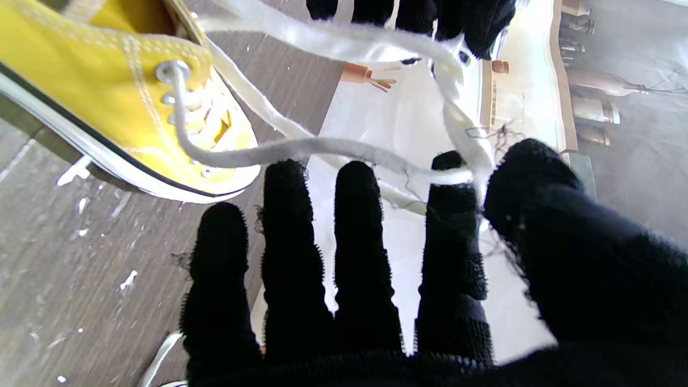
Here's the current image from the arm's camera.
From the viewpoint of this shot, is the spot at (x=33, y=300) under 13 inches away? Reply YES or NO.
YES
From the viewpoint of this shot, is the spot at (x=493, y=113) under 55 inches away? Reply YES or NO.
YES
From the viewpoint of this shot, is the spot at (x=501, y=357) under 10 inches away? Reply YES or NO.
NO
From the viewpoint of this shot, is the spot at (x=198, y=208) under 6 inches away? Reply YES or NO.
NO
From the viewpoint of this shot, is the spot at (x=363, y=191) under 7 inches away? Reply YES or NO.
YES
